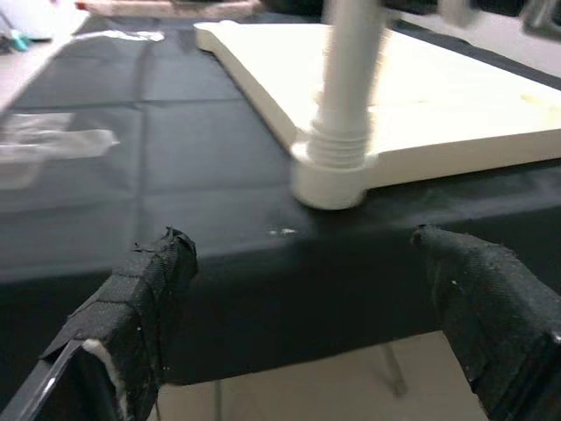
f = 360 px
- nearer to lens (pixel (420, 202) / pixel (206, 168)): pixel (420, 202)
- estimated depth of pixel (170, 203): 29.3cm
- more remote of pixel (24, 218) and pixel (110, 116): pixel (110, 116)
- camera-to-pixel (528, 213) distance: 28.6cm
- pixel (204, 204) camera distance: 29.2cm
